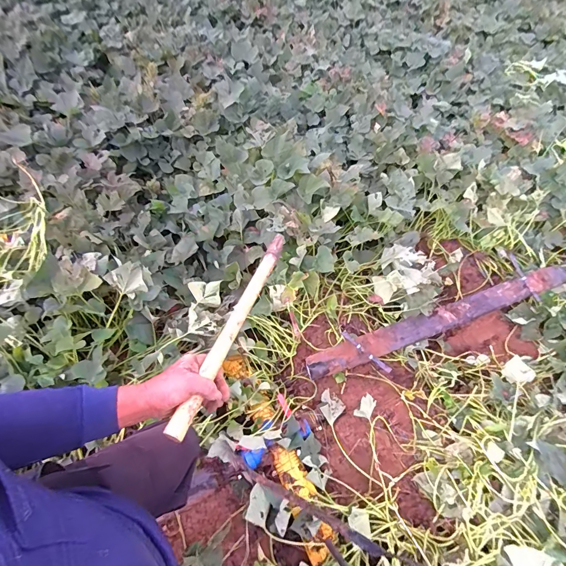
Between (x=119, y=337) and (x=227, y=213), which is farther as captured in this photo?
(x=227, y=213)

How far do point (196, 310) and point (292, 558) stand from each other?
3.048 feet

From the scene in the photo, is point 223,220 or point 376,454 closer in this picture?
point 376,454

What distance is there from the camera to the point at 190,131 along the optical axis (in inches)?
67.76

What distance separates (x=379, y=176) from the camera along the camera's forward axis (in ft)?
5.940

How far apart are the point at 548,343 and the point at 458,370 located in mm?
410

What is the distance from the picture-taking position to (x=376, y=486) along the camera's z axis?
129.4cm

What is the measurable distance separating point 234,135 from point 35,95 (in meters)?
0.897

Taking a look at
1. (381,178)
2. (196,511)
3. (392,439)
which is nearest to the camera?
(196,511)

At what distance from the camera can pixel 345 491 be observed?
1342mm

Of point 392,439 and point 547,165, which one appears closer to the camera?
point 392,439

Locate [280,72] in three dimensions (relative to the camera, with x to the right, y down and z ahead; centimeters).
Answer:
(-1.3, -127.9, 211.7)

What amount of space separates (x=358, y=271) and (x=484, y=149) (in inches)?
42.91

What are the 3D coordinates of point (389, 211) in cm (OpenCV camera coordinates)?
(47.7, -31.9, 155.3)

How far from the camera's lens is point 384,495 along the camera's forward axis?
1.251 m

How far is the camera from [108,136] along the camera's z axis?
1508 mm

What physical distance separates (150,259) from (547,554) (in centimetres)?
159.0

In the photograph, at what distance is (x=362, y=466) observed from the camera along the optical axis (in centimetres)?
133.0

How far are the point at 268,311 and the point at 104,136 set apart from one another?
3.370 ft

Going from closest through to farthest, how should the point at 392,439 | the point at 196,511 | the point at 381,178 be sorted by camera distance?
1. the point at 196,511
2. the point at 392,439
3. the point at 381,178

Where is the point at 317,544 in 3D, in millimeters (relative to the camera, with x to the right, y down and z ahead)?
(120, 906, 1203)

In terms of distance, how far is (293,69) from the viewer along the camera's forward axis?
211.7 cm

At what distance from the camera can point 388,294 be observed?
1.522m
